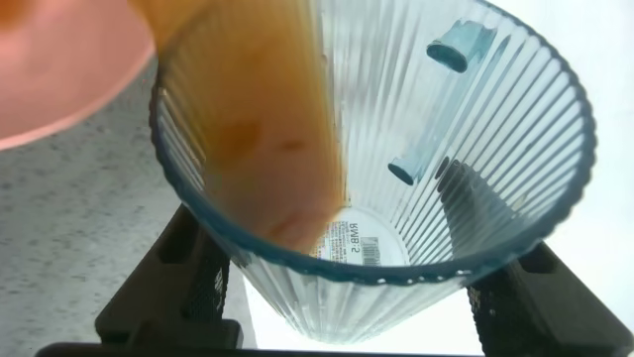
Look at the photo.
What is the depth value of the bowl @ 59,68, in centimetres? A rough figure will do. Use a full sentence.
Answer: In this image, the depth of the bowl @ 59,68 is roughly 11 cm.
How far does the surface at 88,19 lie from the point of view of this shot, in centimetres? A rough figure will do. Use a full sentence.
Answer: The estimated depth of the surface at 88,19 from the camera is 12 cm.
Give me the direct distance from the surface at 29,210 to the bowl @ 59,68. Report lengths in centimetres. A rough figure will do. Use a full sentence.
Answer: Measured point to point, the surface at 29,210 and the bowl @ 59,68 are 10 cm apart.
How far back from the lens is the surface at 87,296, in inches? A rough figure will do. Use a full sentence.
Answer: The depth of the surface at 87,296 is 9 in.
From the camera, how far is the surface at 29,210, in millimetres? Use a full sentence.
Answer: The surface at 29,210 lies at roughly 171 mm from the camera.
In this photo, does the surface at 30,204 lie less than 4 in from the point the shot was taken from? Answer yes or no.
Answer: no
